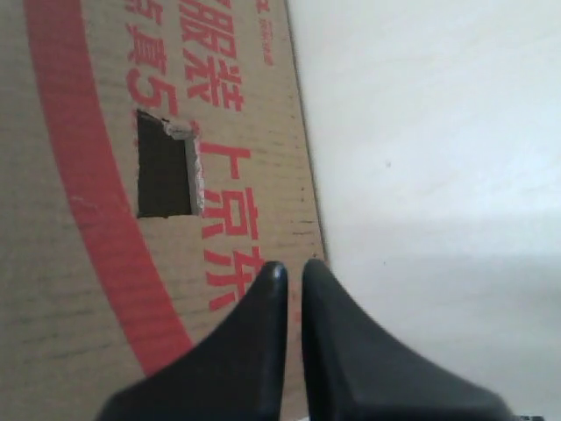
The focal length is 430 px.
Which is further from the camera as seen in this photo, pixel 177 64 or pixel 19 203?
pixel 177 64

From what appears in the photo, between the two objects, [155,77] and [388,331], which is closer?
[155,77]

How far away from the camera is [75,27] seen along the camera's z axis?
170 millimetres

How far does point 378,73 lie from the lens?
0.238 meters

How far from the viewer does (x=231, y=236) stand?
0.213m

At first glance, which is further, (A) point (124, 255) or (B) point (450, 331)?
(B) point (450, 331)

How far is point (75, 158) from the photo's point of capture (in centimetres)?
16.1

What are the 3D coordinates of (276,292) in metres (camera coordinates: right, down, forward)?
(-0.001, 0.022, 0.095)

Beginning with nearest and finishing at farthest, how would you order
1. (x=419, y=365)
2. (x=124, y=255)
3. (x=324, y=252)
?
(x=419, y=365) < (x=124, y=255) < (x=324, y=252)

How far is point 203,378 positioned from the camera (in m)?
0.060

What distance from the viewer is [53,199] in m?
0.153

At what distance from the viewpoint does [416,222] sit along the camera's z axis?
217 millimetres

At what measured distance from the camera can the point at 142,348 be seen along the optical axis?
169 millimetres

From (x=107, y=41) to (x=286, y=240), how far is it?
13.2 centimetres

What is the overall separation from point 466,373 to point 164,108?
0.594 ft

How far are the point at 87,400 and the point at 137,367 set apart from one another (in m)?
0.020

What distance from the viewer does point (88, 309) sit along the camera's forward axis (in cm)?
15.6

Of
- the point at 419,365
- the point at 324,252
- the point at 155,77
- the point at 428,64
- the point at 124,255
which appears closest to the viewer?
the point at 419,365

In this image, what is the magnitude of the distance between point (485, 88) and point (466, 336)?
4.46 inches

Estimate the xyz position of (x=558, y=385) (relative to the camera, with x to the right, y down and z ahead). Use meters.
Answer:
(0.111, 0.076, 0.172)

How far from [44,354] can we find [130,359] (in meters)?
0.031

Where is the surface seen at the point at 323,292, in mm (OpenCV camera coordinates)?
(10, 22, 96)

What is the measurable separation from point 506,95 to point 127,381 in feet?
0.643
